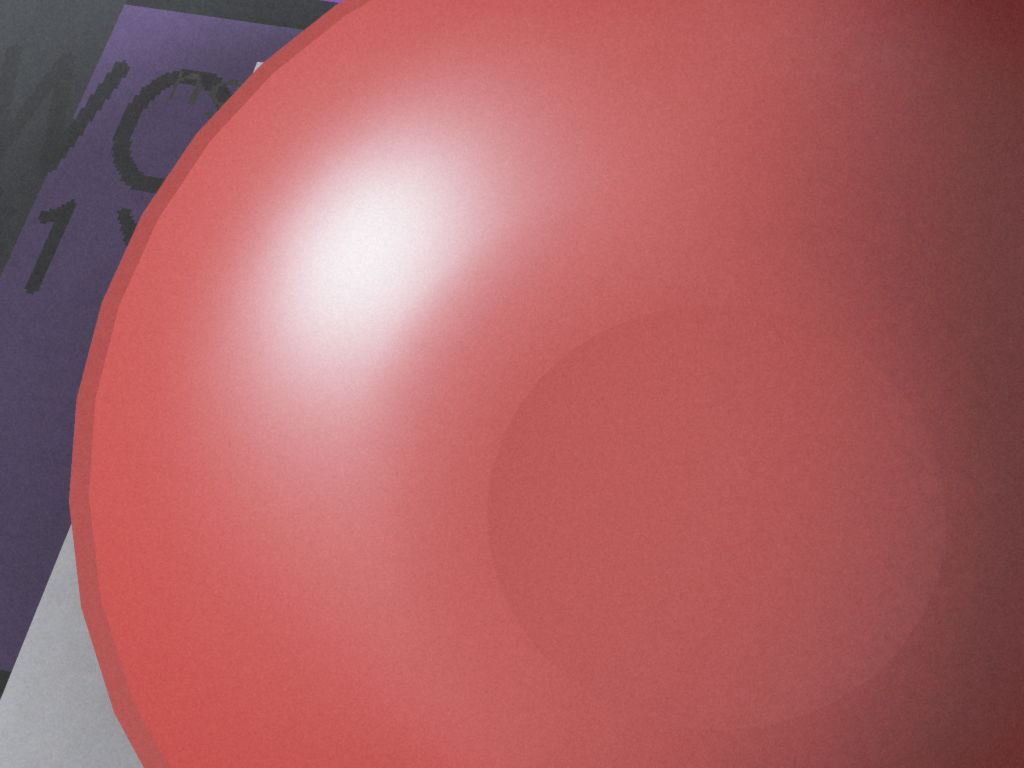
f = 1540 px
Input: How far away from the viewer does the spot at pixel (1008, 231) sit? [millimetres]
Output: That's 269 mm.
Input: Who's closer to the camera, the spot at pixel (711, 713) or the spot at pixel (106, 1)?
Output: The spot at pixel (711, 713) is nearer the lens.
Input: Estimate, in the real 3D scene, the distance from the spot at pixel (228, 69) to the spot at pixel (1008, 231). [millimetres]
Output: They're about 162 mm apart.
